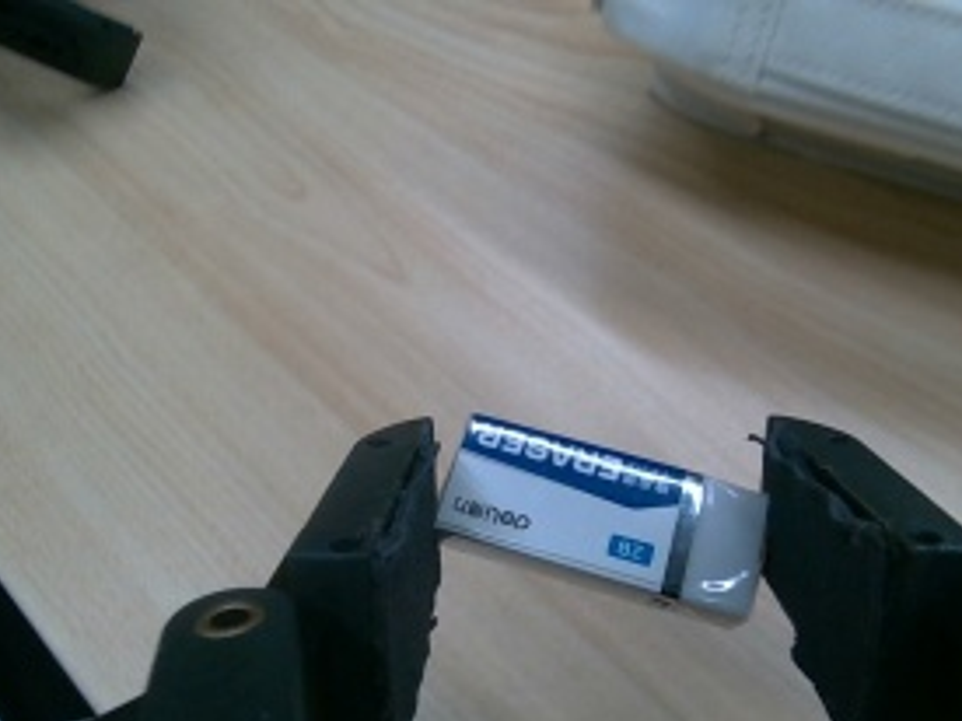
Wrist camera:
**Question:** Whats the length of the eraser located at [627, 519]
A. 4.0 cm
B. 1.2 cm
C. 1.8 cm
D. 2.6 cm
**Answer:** A

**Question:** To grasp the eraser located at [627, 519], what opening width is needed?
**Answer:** 1.5 cm

